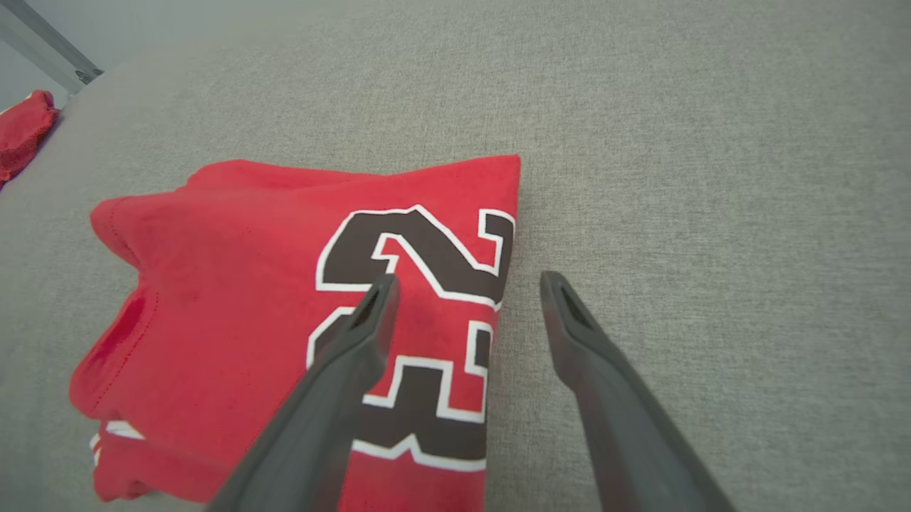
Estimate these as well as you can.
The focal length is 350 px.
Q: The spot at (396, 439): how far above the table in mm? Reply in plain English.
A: Relative to the table, the height of the spot at (396, 439) is 44 mm.
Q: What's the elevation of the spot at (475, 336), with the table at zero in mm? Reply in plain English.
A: The spot at (475, 336) is 43 mm above the table.
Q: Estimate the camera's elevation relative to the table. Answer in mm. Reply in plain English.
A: The camera is 154 mm above the table.
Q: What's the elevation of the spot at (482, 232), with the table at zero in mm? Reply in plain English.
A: Measured up from the table, the spot at (482, 232) is at 37 mm.
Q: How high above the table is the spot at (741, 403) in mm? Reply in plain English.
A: Relative to the table, the height of the spot at (741, 403) is 0 mm.
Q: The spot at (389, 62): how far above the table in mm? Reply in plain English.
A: Relative to the table, the height of the spot at (389, 62) is 0 mm.
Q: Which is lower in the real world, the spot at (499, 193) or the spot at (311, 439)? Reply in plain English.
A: The one that's lower is the spot at (499, 193).
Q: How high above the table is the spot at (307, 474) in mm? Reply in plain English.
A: Relative to the table, the height of the spot at (307, 474) is 94 mm.
